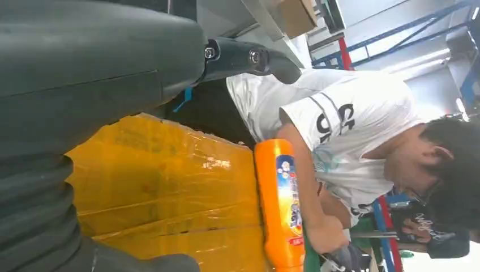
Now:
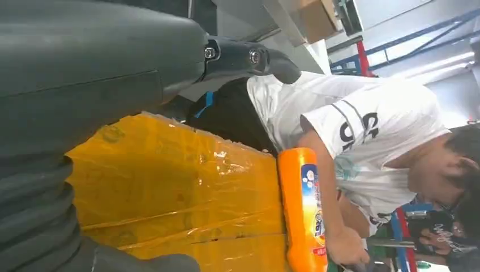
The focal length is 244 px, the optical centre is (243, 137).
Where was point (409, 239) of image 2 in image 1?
[392, 229]
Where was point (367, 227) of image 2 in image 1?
[348, 218]
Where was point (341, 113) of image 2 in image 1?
[317, 105]
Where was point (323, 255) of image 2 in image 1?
[300, 245]
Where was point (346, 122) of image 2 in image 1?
[323, 113]
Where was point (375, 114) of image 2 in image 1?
[351, 106]
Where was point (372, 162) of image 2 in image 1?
[351, 154]
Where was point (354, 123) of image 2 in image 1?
[330, 115]
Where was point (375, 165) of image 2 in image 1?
[353, 156]
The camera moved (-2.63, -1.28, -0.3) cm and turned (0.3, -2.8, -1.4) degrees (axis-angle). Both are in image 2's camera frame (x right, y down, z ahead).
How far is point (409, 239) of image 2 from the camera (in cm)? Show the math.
In image 1: (392, 229)
Lens distortion: small
With the camera's turn undone = (392, 229) rotated by (-0.3, 2.8, 1.4) degrees = (407, 237)
Shift in x = 407 - 409 = -2 px, too small to triangulate
Depth by eye ~ 202.2 cm
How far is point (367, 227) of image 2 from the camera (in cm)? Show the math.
In image 1: (348, 218)
Lens distortion: small
With the camera's turn undone = (348, 218) rotated by (-0.3, 2.8, 1.4) degrees = (361, 224)
Shift in x = 361 - 367 = -6 px, too small to triangulate
Depth by eye ~ 82.7 cm
